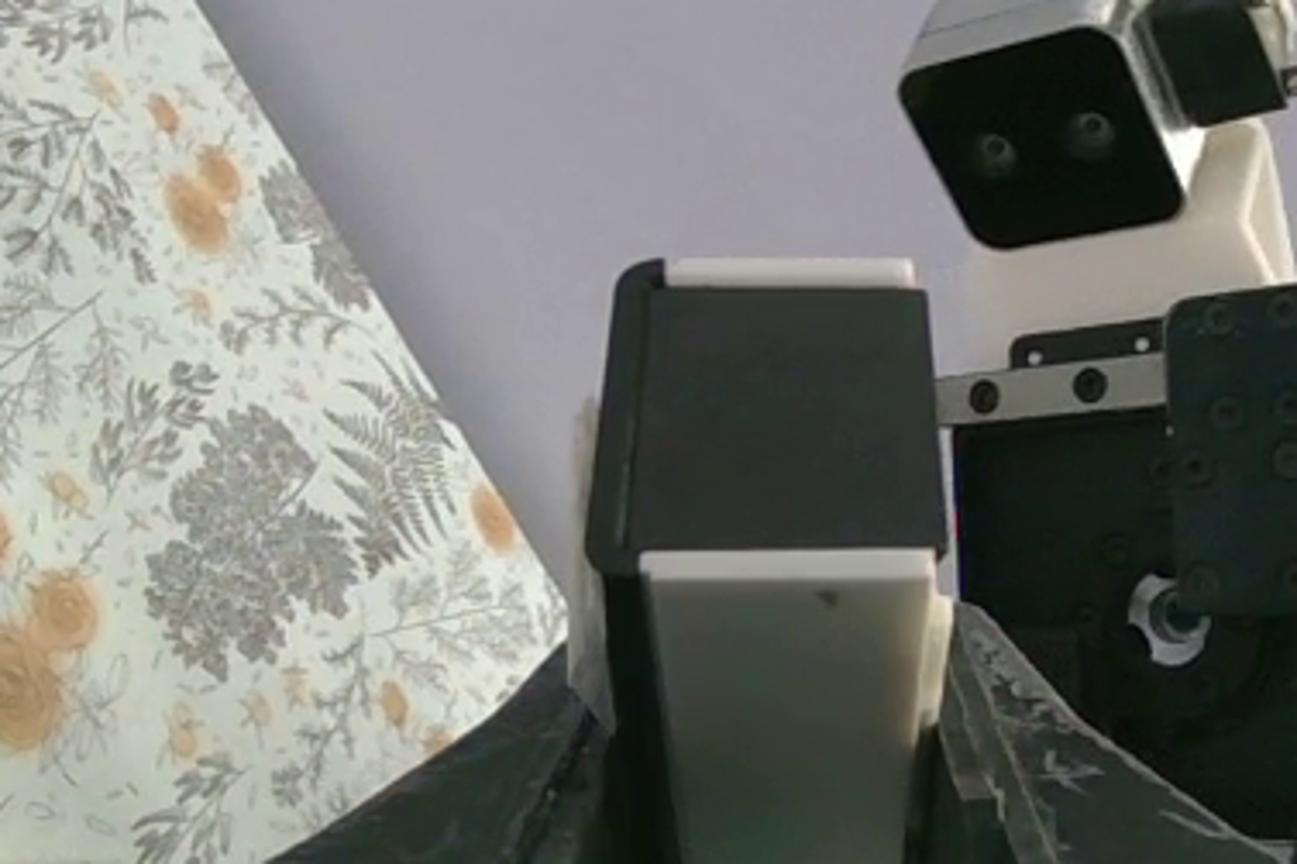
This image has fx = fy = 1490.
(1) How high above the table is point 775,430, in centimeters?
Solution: 37.5 centimetres
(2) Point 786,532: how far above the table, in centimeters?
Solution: 37.5 centimetres
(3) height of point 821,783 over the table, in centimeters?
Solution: 36.5 centimetres
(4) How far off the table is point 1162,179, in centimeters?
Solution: 40.7 centimetres
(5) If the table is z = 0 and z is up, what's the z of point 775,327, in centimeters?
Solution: 37.7 centimetres
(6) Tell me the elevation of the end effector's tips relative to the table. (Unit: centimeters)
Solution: 35.6 centimetres
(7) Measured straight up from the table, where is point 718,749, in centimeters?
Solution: 36.1 centimetres
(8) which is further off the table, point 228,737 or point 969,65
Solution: point 969,65
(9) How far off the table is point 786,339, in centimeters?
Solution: 37.7 centimetres
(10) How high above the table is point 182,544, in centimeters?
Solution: 0.0 centimetres
